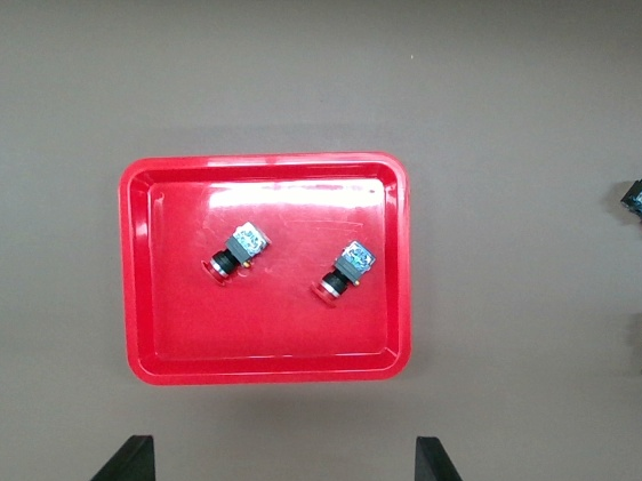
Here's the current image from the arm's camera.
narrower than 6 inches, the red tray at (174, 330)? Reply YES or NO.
NO
